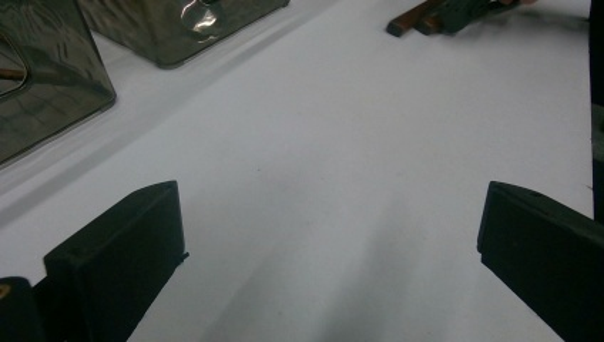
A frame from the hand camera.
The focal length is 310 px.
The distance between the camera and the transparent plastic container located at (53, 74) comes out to 146 mm.
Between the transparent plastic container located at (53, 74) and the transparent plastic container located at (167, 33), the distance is 70 mm.
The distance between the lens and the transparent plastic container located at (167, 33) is 192 mm.
